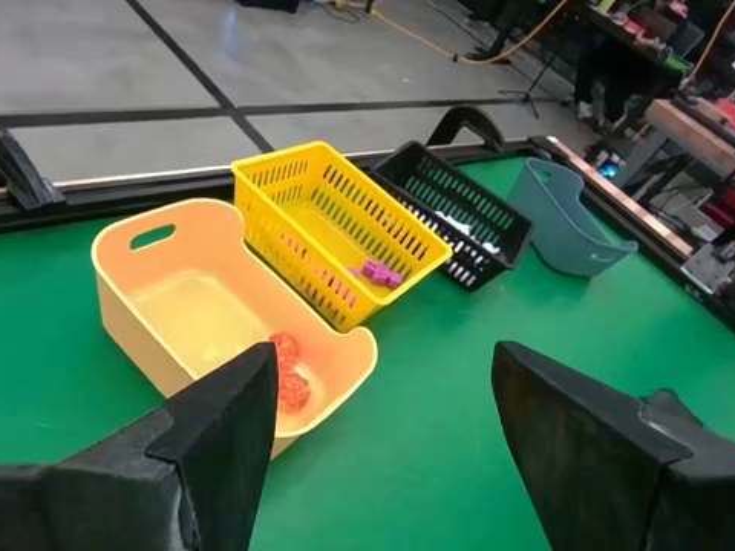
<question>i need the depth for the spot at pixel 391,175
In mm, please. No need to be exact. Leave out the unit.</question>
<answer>507</answer>
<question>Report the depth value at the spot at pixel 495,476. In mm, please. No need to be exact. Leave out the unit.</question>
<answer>335</answer>
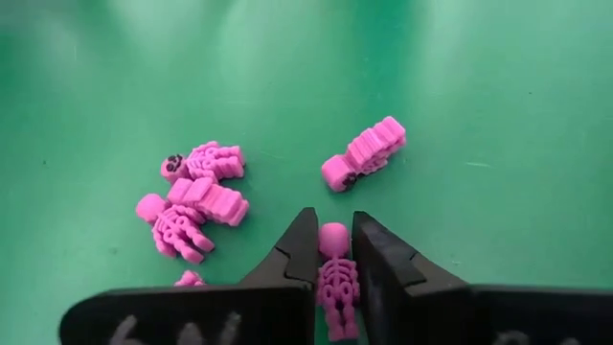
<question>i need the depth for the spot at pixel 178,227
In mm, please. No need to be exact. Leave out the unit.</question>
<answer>107</answer>
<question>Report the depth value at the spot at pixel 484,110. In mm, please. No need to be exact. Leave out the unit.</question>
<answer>116</answer>
